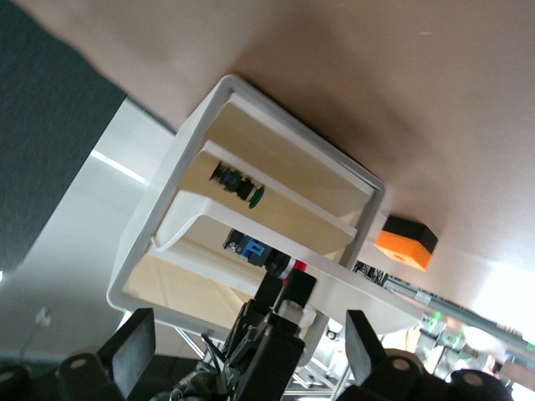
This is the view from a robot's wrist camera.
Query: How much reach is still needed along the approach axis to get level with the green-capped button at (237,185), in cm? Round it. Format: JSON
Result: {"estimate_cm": 30}
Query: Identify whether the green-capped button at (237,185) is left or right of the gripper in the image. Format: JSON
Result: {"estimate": "left"}
